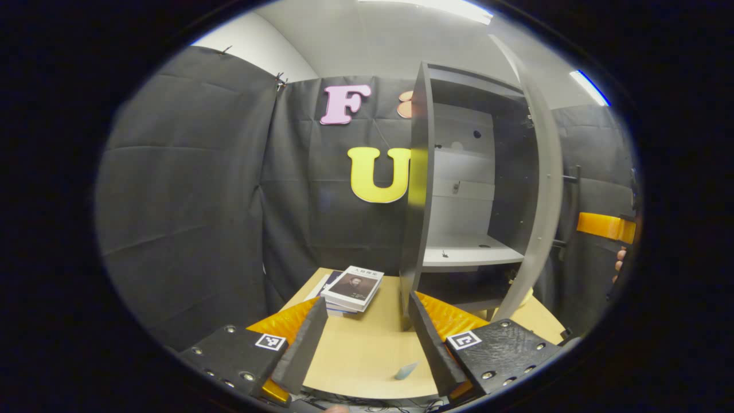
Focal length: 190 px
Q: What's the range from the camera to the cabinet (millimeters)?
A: 699 millimetres
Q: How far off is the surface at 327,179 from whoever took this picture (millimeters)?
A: 990 millimetres
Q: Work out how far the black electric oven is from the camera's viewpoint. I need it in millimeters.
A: I can't spot any black electric oven.
